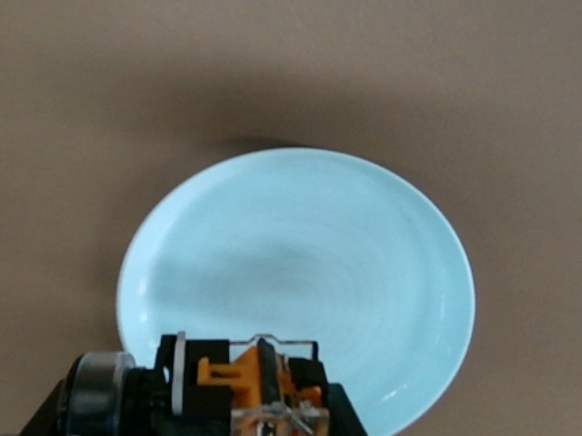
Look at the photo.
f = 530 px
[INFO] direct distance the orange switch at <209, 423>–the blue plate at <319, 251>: 16.1 centimetres
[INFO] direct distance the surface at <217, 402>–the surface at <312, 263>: 15.8 centimetres
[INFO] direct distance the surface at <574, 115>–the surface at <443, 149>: 6.1 centimetres
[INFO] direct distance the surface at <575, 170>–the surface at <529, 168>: 2.2 centimetres
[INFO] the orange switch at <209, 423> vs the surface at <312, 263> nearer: the orange switch at <209, 423>
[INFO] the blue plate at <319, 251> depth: 27.7 centimetres
